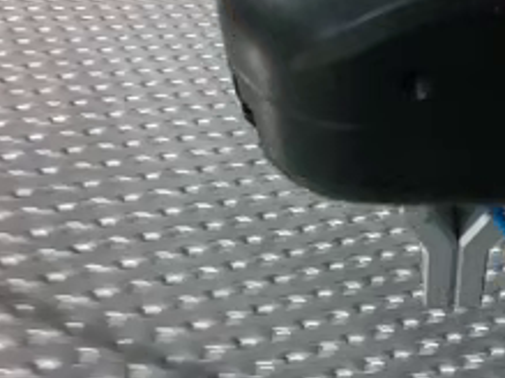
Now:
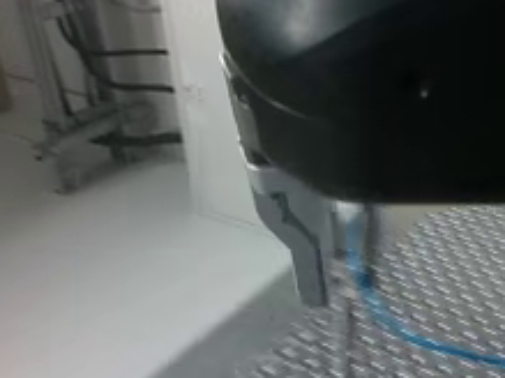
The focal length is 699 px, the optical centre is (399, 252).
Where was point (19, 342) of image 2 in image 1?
out of view
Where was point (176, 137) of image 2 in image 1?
out of view
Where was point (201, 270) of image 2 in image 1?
out of view
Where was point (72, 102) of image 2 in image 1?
out of view
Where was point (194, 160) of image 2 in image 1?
out of view
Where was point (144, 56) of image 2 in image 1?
out of view
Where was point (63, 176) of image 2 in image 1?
out of view
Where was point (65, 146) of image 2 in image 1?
out of view
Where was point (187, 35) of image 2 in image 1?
out of view
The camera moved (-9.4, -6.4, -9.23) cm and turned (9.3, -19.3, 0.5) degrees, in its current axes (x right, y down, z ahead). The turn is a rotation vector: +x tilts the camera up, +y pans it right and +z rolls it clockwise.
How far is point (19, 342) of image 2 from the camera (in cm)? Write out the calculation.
In image 1: out of view, so can't triangulate
Estimated depth ≈ 152.2 cm
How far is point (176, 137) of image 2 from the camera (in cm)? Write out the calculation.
In image 1: out of view, so can't triangulate
Estimated depth ≈ 215.0 cm
